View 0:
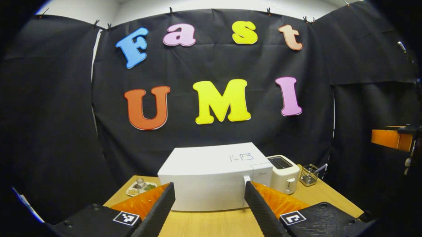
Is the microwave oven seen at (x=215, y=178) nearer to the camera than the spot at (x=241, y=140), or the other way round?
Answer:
the microwave oven seen at (x=215, y=178)
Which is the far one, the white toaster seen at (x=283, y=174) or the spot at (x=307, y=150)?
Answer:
the spot at (x=307, y=150)
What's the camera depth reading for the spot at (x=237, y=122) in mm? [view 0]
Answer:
880 millimetres
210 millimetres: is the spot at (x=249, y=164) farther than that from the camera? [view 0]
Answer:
yes
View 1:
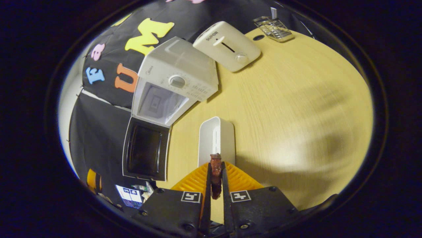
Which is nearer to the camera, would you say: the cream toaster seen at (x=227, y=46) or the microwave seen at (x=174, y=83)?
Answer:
the cream toaster
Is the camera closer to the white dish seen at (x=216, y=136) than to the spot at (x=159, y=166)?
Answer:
yes
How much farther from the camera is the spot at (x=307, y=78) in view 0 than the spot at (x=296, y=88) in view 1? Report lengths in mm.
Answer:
684 millimetres
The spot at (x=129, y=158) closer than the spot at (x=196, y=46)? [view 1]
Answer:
no
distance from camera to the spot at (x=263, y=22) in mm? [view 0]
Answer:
853 millimetres
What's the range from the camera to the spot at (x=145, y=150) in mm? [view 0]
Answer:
826 millimetres
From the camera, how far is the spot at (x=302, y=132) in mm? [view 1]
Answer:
127 millimetres
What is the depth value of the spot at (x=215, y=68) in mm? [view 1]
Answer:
362 millimetres
